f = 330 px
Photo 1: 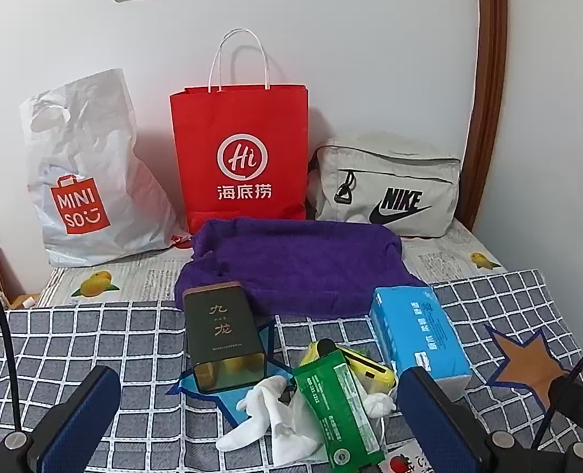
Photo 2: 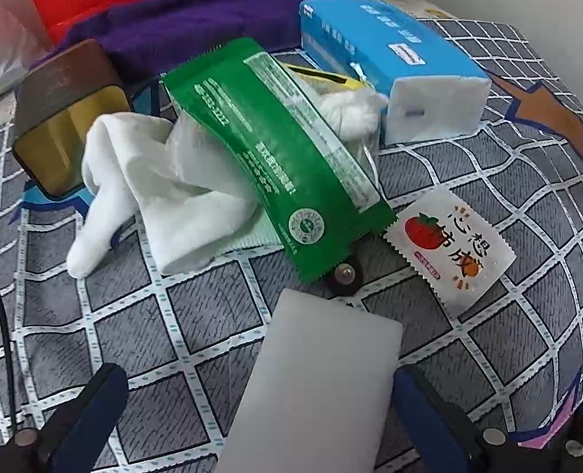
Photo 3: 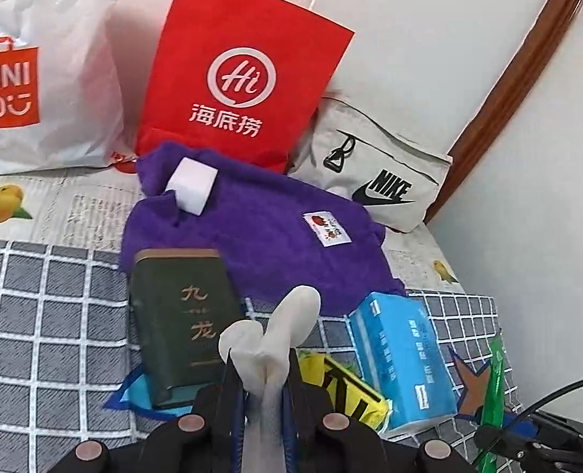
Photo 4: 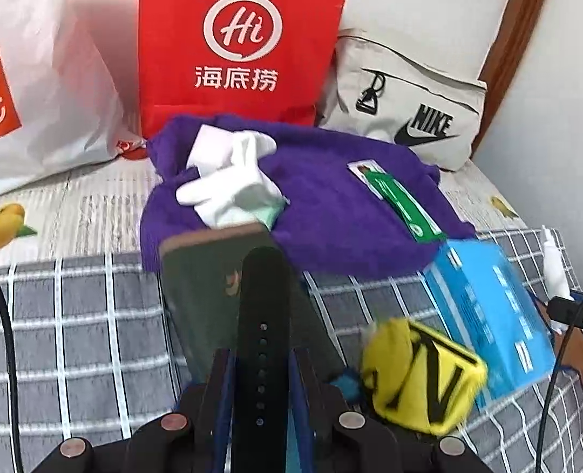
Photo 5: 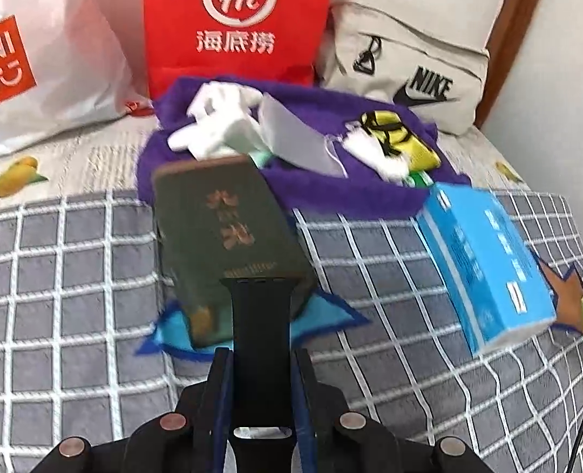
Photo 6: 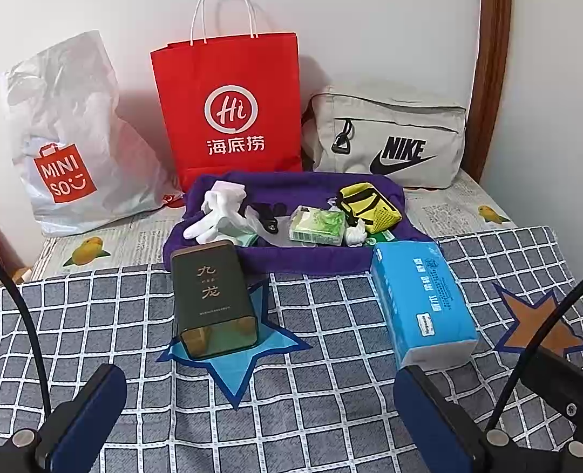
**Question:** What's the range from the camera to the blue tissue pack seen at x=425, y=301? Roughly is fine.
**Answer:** Approx. 33 cm

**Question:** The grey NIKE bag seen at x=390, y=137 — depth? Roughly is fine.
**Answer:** Approx. 57 cm

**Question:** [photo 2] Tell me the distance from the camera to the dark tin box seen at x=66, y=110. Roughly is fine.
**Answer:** Approx. 15 cm

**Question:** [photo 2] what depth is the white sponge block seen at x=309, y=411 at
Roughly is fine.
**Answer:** Approx. 10 cm

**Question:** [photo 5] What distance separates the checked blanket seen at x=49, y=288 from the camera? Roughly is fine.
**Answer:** Approx. 20 cm

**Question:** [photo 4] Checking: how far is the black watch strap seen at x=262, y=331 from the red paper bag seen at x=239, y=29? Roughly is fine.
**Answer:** Approx. 33 cm

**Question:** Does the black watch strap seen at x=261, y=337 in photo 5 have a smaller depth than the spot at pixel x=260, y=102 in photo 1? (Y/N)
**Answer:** Y

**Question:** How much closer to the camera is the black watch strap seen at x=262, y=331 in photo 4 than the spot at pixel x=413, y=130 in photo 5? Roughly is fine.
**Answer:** 31 cm

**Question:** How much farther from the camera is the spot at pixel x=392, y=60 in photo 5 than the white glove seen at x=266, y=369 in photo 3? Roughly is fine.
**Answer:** 34 cm

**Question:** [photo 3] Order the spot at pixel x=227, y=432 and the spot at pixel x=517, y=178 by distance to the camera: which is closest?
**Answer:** The spot at pixel x=227, y=432

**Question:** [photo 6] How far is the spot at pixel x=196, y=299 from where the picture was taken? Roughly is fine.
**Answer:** Approx. 33 cm

